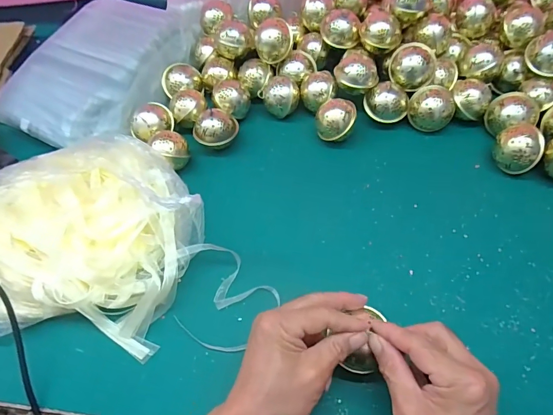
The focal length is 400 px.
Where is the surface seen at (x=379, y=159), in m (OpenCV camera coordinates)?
(0.146, -0.068, 0.561)

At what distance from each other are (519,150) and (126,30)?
0.617 metres

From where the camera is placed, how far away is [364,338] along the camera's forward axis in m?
0.350

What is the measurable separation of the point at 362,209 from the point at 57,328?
38.1 centimetres

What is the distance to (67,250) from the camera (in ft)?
1.397

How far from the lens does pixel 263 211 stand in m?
0.517

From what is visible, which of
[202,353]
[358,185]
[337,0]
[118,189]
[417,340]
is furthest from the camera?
[337,0]

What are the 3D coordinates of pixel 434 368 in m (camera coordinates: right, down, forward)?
(0.121, 0.122, 0.302)

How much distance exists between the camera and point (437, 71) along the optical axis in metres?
0.610

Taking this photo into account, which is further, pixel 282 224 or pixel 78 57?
pixel 78 57

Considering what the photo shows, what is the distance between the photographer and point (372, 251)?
0.472 meters

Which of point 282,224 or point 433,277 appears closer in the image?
point 433,277

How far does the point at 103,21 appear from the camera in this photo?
2.212 ft

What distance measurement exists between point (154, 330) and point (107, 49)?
46.0 centimetres

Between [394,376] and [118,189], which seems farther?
[118,189]

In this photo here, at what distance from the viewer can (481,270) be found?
0.451 metres

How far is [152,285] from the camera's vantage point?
1.378 ft

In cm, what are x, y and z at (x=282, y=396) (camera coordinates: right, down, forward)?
(0.4, 14.7, 30.7)

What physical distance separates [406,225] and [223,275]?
0.764ft

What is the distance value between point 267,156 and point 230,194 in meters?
0.087

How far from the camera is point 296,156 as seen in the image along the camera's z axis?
57.2cm

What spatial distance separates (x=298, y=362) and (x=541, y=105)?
52.3 centimetres

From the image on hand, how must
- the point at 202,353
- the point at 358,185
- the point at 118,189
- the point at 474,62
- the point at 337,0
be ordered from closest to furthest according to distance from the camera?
the point at 202,353 → the point at 118,189 → the point at 358,185 → the point at 474,62 → the point at 337,0
